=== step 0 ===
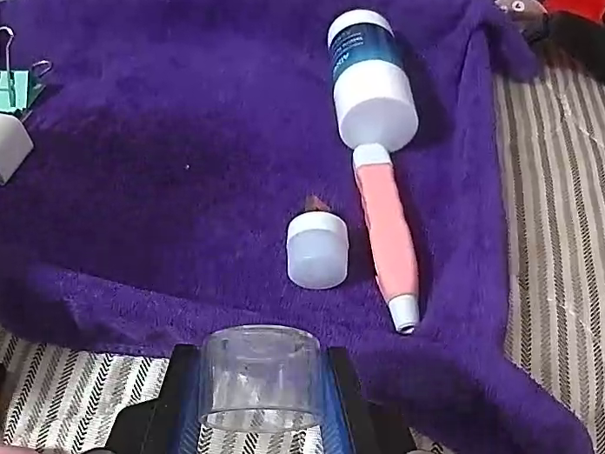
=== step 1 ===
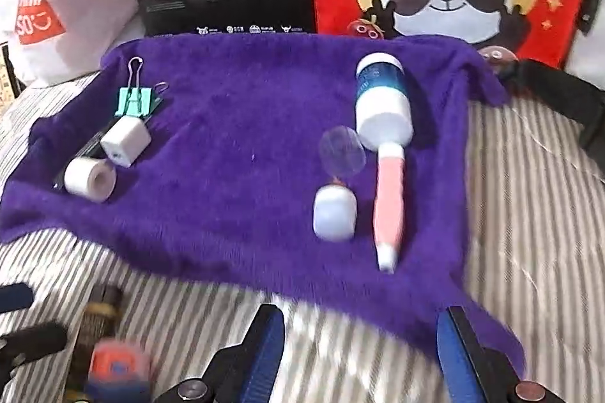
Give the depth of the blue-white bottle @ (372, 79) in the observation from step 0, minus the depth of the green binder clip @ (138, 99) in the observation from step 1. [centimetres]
-6.9 cm.

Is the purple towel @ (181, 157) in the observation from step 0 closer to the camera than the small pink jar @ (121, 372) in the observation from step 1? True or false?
False.

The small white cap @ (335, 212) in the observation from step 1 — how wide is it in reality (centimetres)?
About 2.3 cm.

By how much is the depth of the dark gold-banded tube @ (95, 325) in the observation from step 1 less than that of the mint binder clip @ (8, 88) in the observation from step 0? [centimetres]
11.5 cm.

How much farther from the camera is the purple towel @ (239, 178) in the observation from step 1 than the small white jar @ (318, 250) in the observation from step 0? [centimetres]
5.9 cm.

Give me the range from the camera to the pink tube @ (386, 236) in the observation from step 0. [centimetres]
About 20.2 cm.

